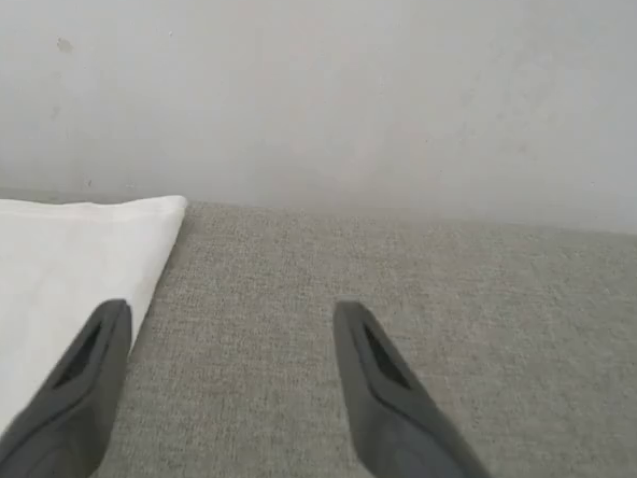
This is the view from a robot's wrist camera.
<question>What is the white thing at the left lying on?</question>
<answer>It's lying on the grey woven surface.</answer>
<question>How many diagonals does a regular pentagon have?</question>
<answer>A regular pentagon has five diagonals.</answer>
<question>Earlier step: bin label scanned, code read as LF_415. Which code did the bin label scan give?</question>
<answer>The bin label scan gave LF_415.</answer>
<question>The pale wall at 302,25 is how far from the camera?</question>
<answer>33.1 centimetres</answer>
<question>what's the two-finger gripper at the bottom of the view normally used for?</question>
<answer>Grasping and holding objects</answer>
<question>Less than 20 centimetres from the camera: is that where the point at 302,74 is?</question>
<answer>no</answer>
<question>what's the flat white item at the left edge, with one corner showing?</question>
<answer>A piece of white cloth</answer>
